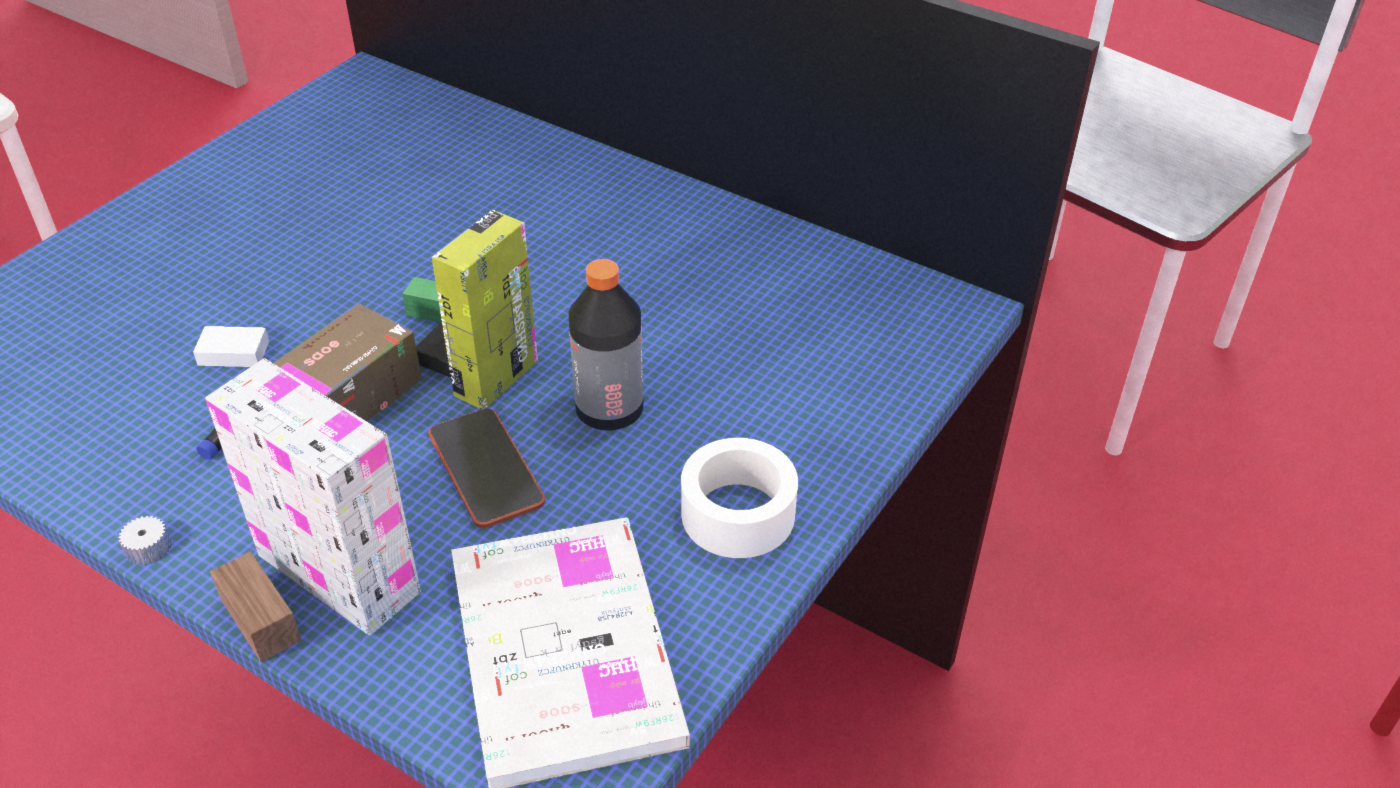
**Question:** How far from the camera would you say the box at [357, 361] is (meters)?
**Answer:** 1.32 metres.

**Question:** In the actual world, the phone at [486, 468] is how far from the spot at pixel [1151, 579] (meters)?
**Answer:** 1.22 metres.

**Question:** Give me the direct distance from the book at [565, 654] to the spot at pixel [269, 490]. Measure in meters.
**Answer:** 0.28 metres.

**Question:** What margin of depth does the spot at pixel [1334, 335] have over the book at [565, 654] (meters)?
**Answer:** 1.39 metres.

**Question:** quick q: the phone at [486, 468] under 0.85 metres from the cam? (yes/no)
**Answer:** No.

**Question:** Estimate depth: the spot at pixel [1151, 579]. Measure in meters.
**Answer:** 2.09 metres.

**Question:** Give me the depth of the spot at pixel [1269, 405]. Measure in meters.
**Answer:** 2.37 metres.

